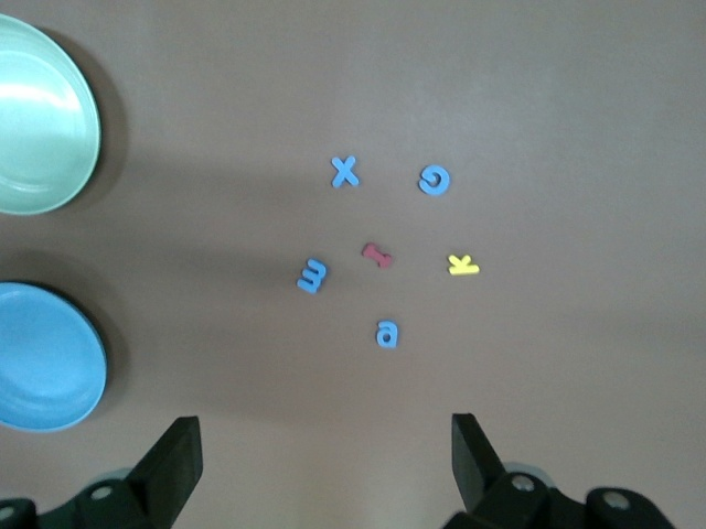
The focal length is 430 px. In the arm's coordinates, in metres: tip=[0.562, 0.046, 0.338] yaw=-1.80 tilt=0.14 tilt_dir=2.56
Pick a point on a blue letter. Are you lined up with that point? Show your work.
Blue letter: pixel (435, 181)
Going straight down, the gripper lands at: (357, 245)
Gap right in the picture ≈ 0.086 m
Gap up in the picture ≈ 0.072 m
Picture right, in the arm's axes = (cos(yaw), sin(yaw)) = (cos(-1.80), sin(-1.80)) = (-0.227, -0.974)
Picture up, in the arm's axes = (-sin(yaw), cos(yaw)) = (0.974, -0.227)
Move = gap right × picture right + gap up × picture up = 0.086 × (-0.227, -0.974) + 0.072 × (0.974, -0.227) = (0.051, -0.100) m
New position = tip + move = (0.562, 0.046) + (0.051, -0.100) = (0.613, -0.054) m
Distance to move = √(0.051² + (-0.100)²) = 0.112 m
Lined up (within 0.02 m)? 0.112 ≥ 0.02, so no
